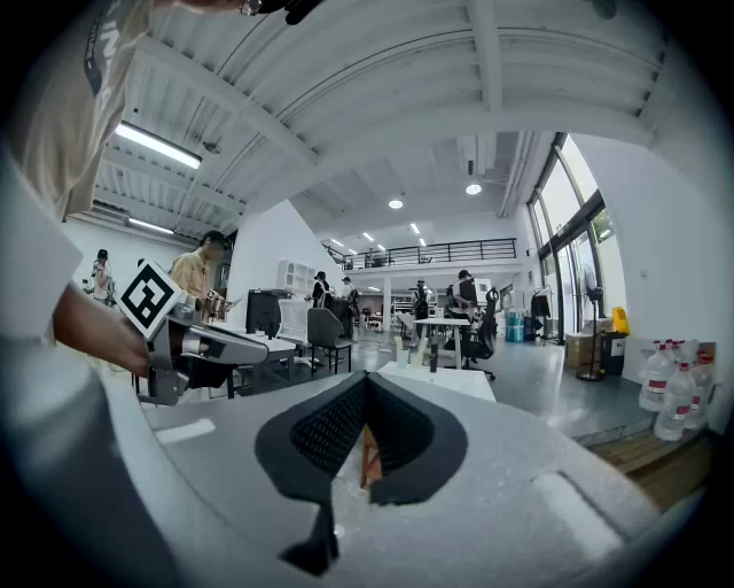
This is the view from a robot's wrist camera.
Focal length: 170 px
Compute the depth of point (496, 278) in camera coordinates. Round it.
It's about 5.3 m away.
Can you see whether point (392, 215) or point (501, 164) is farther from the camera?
Point (392, 215) is further away.
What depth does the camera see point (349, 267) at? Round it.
6.6 m.
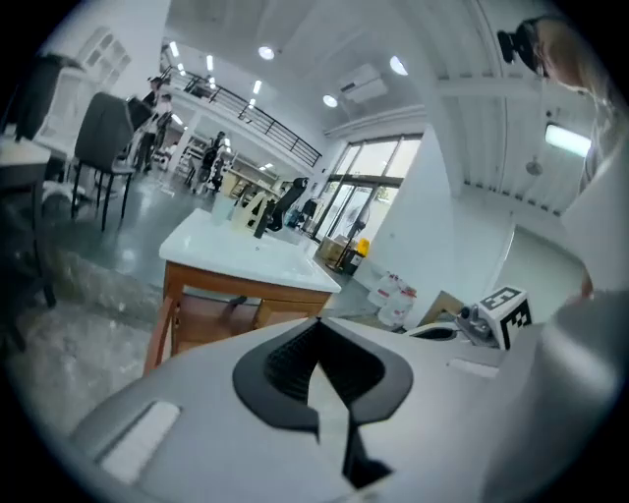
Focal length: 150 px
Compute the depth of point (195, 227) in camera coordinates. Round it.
It's about 0.4 m away.
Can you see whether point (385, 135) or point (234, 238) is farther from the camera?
Point (385, 135) is further away.
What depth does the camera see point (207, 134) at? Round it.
4.0 m.
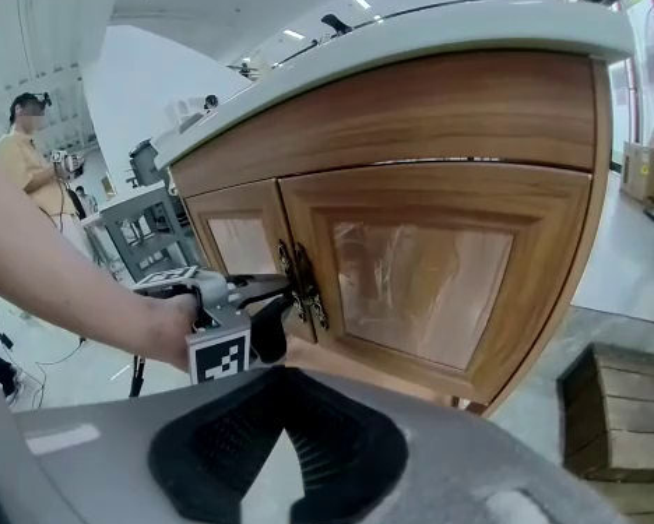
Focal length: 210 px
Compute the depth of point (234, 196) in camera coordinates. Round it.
It's about 0.3 m away.
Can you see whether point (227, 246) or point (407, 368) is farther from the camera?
Point (227, 246) is further away.
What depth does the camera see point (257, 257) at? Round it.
0.3 m.
